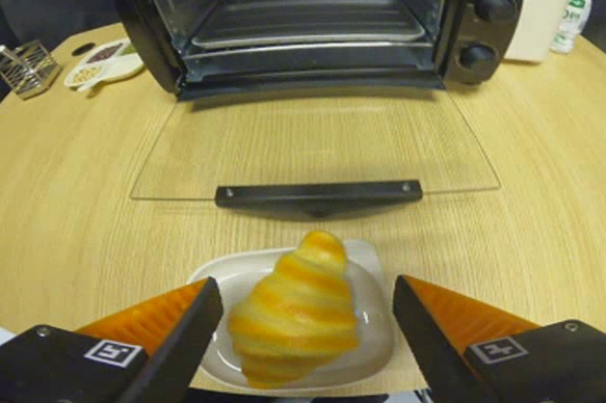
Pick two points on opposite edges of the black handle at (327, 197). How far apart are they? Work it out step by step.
True span: about 15.6 cm
Edge pixels: (214, 201), (423, 194)
Span in the image = sqrt((423 - 214)^2 + (201 - 194)^2) = 209 px
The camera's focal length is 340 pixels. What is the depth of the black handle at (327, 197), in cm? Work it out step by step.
Distance from the camera = focal length * true span / span in the image = 340 * 15.6 / 209 = 25.4 cm
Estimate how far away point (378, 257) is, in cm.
25.3
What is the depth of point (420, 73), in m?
0.338
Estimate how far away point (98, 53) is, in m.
0.536
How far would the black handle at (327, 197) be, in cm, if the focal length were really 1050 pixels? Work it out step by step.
Distance from the camera = focal length * true span / span in the image = 1050 * 15.6 / 209 = 78.4 cm
